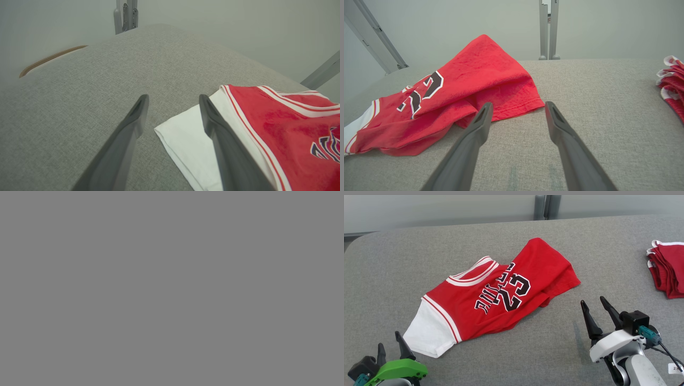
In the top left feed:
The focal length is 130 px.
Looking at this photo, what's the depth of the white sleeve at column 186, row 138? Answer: 155 millimeters
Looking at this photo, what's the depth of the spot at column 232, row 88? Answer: 208 millimeters
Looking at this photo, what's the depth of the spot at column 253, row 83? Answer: 253 millimeters
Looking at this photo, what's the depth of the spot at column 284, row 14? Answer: 483 millimeters
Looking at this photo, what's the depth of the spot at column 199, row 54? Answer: 293 millimeters
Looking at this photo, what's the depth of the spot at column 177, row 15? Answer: 681 millimeters
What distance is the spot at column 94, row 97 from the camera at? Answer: 172 millimeters
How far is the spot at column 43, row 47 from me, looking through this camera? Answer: 444 millimeters
